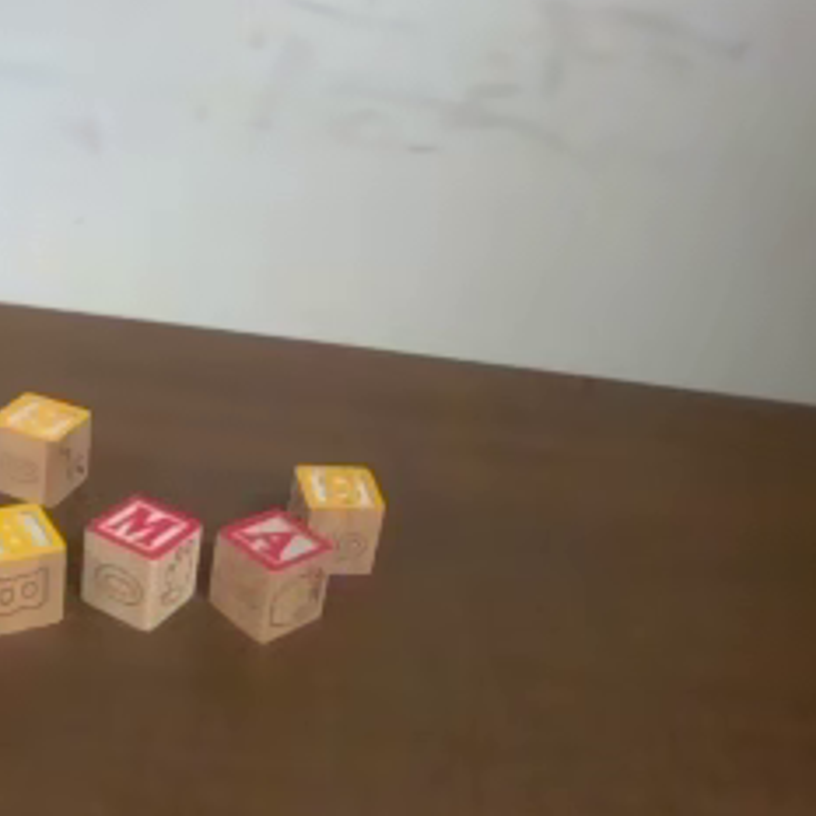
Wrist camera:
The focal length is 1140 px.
3 centimeters wide hole, the cube at (145, 537) pass or not
Answer yes or no.
no
Estimate the real-world distance between the yellow block at (5, 534) and the cube at (145, 537). Report lengths in cm. Just the number.
4.7
